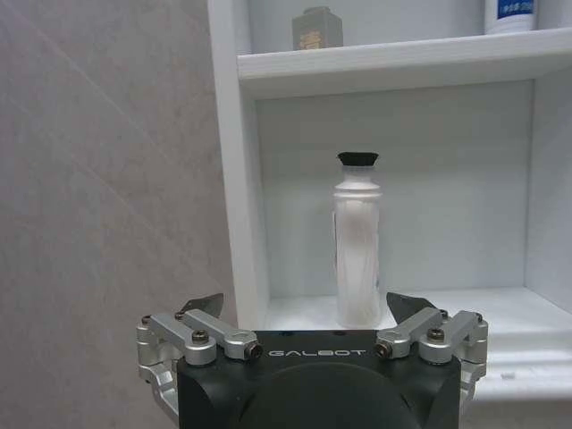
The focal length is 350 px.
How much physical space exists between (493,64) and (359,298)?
207 mm

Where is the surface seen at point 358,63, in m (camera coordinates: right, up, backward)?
(0.051, 0.111, -0.249)

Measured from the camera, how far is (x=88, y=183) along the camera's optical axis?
1.235ft

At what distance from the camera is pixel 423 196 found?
0.352 m

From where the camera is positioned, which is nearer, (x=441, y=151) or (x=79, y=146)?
(x=441, y=151)

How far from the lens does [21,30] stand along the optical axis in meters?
0.355

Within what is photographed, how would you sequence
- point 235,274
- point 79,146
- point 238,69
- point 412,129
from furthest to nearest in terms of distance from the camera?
point 79,146, point 412,129, point 235,274, point 238,69

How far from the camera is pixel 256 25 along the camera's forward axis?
332 millimetres

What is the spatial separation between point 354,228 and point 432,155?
12.8cm

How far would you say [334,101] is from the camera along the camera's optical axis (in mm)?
339

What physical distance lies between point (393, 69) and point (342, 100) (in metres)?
0.085

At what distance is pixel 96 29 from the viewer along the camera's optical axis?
13.77 inches

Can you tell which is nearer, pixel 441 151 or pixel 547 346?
pixel 547 346

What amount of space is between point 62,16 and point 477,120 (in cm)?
42.4

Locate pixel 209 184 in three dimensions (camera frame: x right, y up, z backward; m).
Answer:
(-0.081, 0.036, -0.367)

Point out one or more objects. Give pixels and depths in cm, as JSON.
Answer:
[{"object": "white bottle", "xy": [357, 246], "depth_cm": 28.5}]

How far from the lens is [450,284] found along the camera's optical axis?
14.30 inches

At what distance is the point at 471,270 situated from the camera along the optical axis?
360mm
